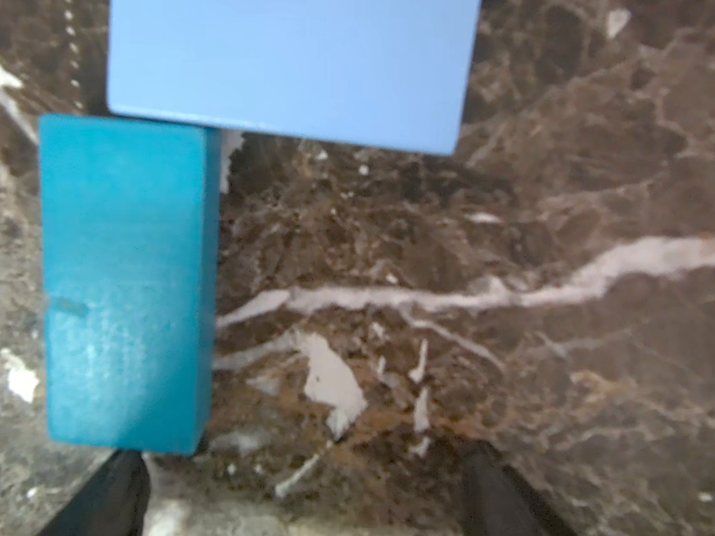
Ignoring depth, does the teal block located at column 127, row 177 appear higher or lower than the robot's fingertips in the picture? higher
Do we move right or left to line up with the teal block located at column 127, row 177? left
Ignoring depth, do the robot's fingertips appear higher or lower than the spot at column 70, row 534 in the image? higher
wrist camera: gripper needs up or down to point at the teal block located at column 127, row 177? up
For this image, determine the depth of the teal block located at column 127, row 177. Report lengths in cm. 7.7 cm
